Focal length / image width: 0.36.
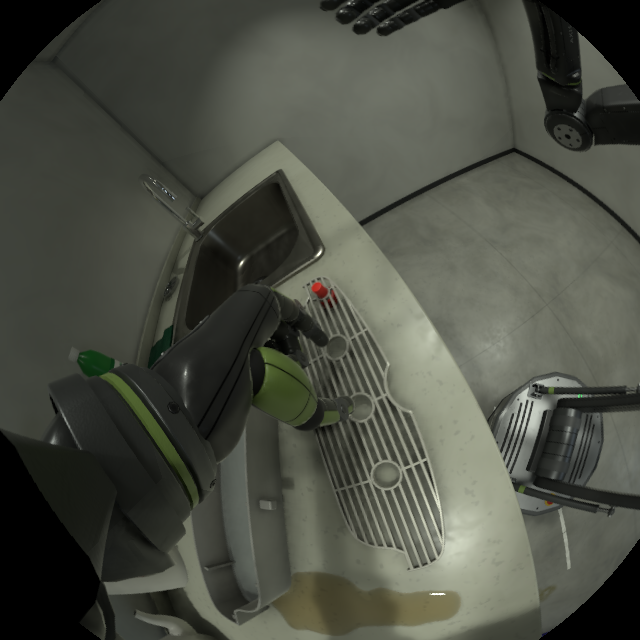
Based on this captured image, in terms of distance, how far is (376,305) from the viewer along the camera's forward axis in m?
0.256

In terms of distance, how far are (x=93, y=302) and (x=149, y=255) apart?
13.10 inches

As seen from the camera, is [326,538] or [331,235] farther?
[331,235]

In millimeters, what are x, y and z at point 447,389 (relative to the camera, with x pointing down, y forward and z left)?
(61, 178, -112)

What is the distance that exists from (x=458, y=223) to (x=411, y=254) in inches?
16.70

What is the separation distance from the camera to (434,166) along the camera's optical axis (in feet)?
4.548

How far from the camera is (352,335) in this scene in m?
0.253

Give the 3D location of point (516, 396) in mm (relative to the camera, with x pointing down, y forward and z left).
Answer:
(262, 569, -673)

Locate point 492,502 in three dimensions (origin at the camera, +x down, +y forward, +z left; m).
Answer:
(0.148, 0.110, -0.140)

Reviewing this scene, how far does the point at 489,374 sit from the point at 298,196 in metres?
1.040

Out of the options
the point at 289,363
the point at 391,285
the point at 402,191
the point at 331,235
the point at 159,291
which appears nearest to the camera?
the point at 289,363

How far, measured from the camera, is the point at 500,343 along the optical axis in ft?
2.859

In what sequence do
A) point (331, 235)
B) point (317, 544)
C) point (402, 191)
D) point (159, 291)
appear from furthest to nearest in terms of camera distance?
1. point (402, 191)
2. point (159, 291)
3. point (331, 235)
4. point (317, 544)

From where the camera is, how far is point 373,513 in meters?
0.148

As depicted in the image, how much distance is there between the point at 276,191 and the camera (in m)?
0.668

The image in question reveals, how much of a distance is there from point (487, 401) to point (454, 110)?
1918 mm

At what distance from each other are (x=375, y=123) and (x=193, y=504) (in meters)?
1.718

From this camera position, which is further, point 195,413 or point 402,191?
point 402,191

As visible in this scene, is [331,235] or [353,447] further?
[331,235]

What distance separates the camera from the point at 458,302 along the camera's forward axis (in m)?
1.074

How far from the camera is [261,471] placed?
18.8 centimetres

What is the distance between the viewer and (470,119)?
3.459 ft

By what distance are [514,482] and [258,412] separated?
2.633 ft
